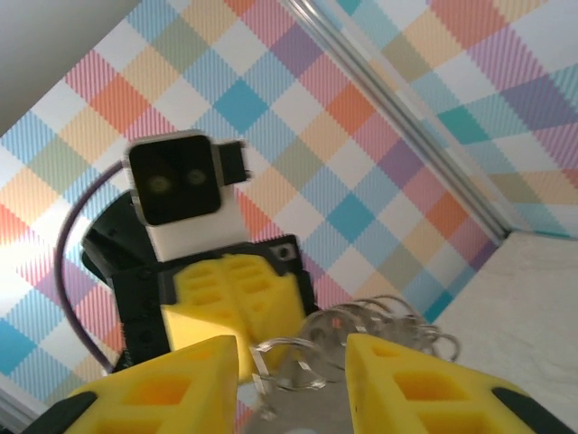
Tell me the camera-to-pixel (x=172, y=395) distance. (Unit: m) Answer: 0.072 m
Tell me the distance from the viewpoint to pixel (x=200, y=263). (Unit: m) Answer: 0.161 m
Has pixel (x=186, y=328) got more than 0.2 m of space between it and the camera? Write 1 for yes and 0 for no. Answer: 0
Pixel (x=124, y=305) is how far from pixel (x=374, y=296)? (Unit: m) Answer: 0.748 m
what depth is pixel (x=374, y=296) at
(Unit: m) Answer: 0.844 m
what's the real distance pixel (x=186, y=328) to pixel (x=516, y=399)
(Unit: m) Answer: 0.095 m
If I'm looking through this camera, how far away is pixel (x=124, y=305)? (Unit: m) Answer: 0.170 m
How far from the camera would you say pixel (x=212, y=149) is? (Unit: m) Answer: 0.176 m
